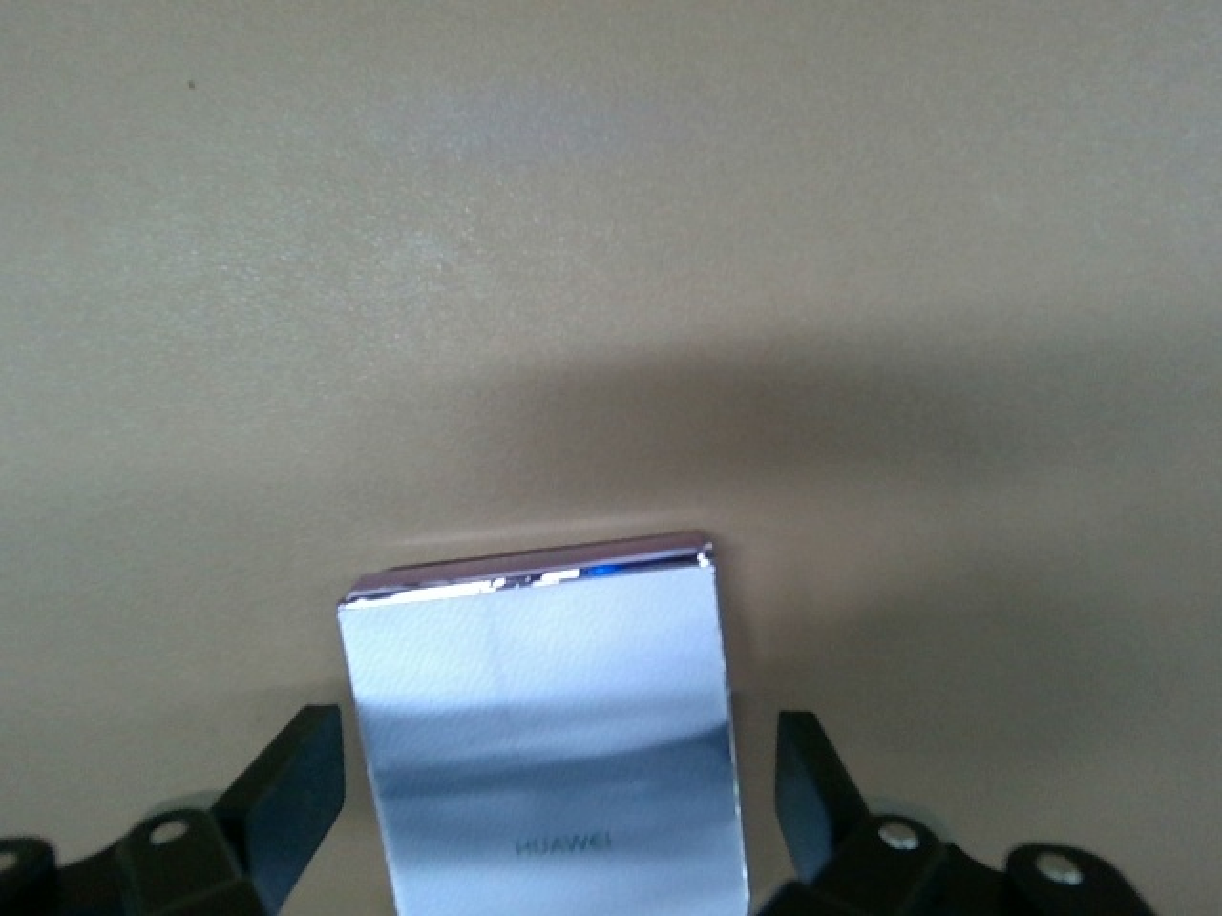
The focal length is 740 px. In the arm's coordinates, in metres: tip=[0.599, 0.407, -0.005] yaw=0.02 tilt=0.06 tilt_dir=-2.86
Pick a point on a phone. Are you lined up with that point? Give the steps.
Phone: at (545, 735)
Spot straight below the gripper: (567, 729)
Error right in the image ≈ -0.002 m
Error up in the image ≈ 0.010 m
Image right, in the arm's axes = (cos(yaw), sin(yaw)) = (cos(0.02), sin(0.02)) = (1.000, 0.020)
Image up, in the arm's axes = (-sin(yaw), cos(yaw)) = (-0.020, 1.000)
Move = error right * image right + error up * image up = -0.002 * (1.000, 0.020) + 0.010 * (-0.020, 1.000) = (-0.002, 0.010) m
Goal = tip + move = (0.599, 0.407) + (-0.002, 0.010) = (0.597, 0.417) m
Distance to move = sqrt((-0.002)^2 + 0.010^2) = 0.010 m
Lined up (within 0.02 m)? 0.010 < 0.02, so yes
